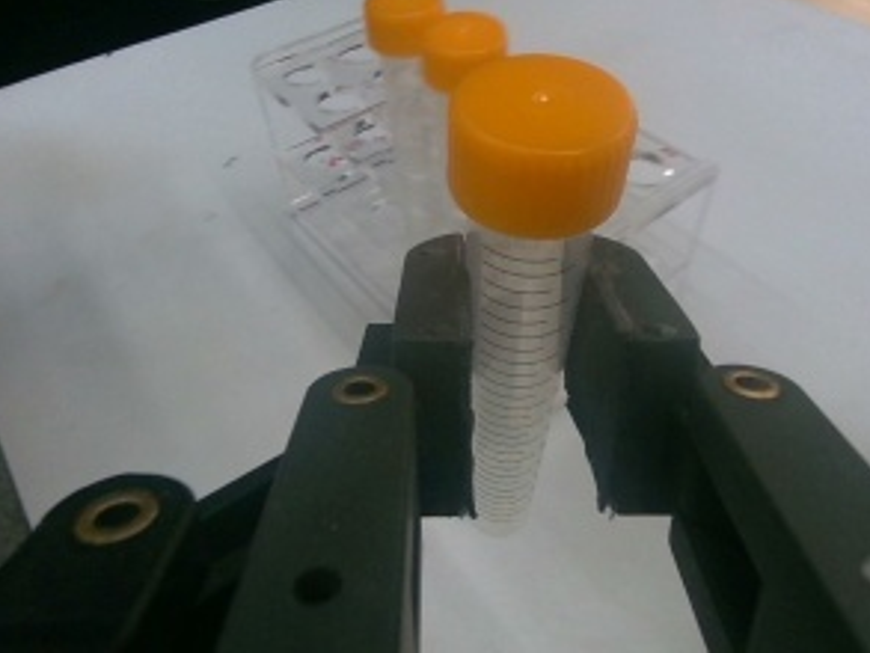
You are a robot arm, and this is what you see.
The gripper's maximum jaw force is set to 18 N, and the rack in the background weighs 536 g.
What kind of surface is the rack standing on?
A plain white surface
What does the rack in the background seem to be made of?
Clear plastic
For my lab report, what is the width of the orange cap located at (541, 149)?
~1.8 cm
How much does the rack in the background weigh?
The rack weighs 536 g.
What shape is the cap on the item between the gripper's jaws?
It is a short, wide cylinder with a flat top.
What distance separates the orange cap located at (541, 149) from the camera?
~5.9 cm
